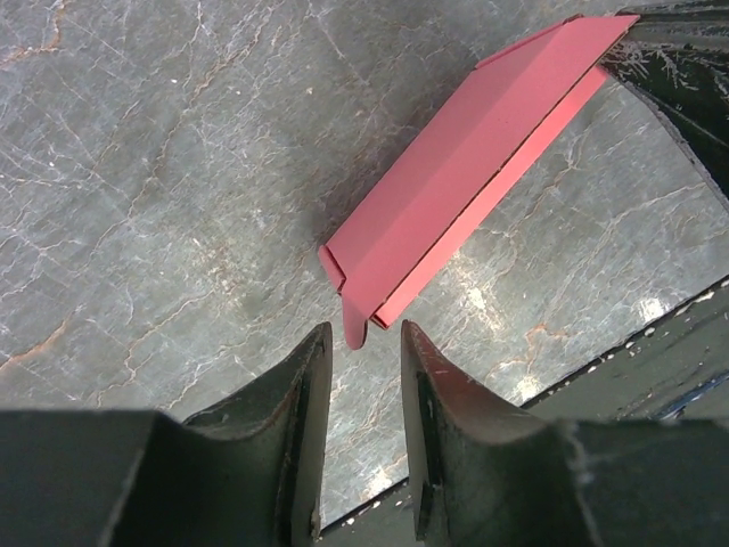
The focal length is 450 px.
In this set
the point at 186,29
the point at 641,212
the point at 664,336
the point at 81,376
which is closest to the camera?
the point at 186,29

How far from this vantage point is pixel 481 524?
0.179 feet

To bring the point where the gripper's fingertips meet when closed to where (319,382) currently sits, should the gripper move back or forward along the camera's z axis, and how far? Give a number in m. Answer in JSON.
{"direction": "back", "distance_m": 0.041}

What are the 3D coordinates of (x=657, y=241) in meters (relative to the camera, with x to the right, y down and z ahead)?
(0.173, -0.020, 0.267)

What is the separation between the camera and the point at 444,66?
22.5 centimetres

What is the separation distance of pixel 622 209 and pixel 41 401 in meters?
0.34

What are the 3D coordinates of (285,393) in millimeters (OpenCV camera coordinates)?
(-17, 23, 87)

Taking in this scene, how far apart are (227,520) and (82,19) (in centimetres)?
23.1

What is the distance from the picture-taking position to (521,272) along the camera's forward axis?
0.26m

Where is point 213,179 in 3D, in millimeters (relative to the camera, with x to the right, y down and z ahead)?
(-78, -47, 219)

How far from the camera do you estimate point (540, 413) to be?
0.914ft

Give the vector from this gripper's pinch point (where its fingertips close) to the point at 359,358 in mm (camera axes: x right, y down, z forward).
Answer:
(-5, 28, 103)

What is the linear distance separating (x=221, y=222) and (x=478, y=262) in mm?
140

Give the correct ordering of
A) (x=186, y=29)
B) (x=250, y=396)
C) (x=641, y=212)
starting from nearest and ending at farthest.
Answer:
(x=250, y=396)
(x=186, y=29)
(x=641, y=212)

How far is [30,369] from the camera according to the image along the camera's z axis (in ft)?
0.73

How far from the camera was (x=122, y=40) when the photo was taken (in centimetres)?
20.0

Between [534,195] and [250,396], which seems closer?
[250,396]

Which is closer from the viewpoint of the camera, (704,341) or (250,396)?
(250,396)

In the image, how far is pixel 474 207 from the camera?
0.15m

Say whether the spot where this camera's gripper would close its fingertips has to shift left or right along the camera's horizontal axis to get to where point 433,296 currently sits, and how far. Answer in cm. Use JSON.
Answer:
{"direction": "right", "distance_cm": 3.7}

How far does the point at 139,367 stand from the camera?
0.764 ft

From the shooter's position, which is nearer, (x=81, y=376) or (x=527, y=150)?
(x=527, y=150)

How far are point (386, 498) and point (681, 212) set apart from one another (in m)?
0.25

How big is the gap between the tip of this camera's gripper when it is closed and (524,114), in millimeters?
92

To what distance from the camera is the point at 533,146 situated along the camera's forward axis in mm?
153

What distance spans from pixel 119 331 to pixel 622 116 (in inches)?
11.58

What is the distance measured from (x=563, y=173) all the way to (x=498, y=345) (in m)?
0.10
